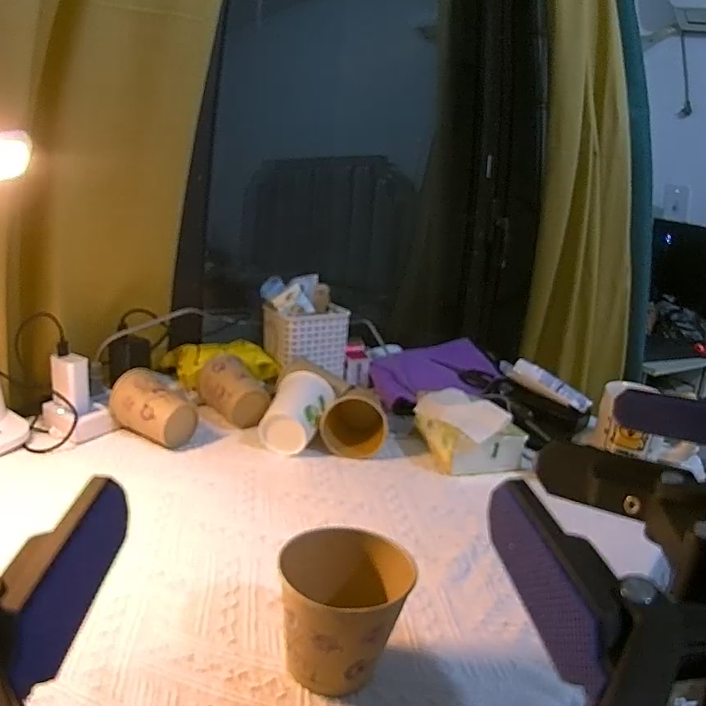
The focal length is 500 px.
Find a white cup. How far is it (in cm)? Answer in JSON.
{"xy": [287, 429], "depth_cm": 52.2}
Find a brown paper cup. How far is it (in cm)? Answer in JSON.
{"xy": [346, 581], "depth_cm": 27.9}
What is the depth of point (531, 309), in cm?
115.4
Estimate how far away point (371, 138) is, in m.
0.97
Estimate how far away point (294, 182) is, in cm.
83.7
